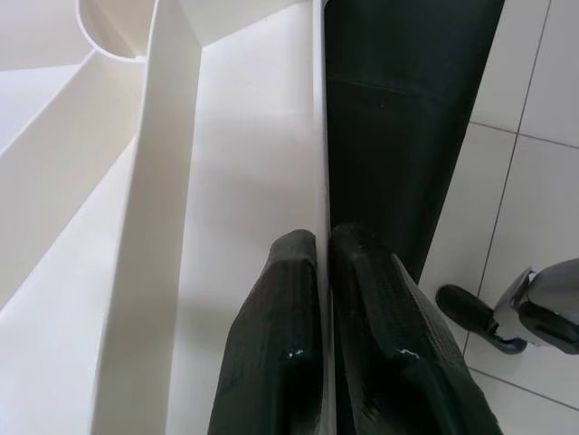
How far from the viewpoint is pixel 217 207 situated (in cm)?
15.8

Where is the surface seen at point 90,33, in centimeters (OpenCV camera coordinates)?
(-9.7, -8.7, 17.6)

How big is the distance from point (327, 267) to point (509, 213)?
35.23 inches

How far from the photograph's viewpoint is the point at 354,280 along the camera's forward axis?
2.77 inches

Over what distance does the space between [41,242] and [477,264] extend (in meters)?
0.829

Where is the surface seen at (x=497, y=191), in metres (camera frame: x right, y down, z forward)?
(0.476, -0.059, 0.862)

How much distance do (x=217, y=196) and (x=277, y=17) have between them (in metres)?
0.098

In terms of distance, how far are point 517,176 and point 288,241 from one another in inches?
37.04

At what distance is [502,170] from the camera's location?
2.873ft

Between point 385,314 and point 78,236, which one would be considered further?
point 78,236

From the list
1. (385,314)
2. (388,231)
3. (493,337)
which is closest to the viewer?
(385,314)

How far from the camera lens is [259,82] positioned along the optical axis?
0.180m

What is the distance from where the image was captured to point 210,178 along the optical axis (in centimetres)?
16.5

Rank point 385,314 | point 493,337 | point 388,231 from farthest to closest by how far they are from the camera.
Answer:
1. point 493,337
2. point 388,231
3. point 385,314

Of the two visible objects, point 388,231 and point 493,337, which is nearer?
point 388,231

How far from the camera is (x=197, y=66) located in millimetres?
189

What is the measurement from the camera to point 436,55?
17.2 cm

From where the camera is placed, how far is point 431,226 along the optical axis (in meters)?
0.154

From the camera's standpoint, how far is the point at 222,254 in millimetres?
148

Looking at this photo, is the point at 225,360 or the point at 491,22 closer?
the point at 225,360

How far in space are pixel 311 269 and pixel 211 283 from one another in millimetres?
78

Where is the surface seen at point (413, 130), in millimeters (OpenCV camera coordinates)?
(51, -36, 155)
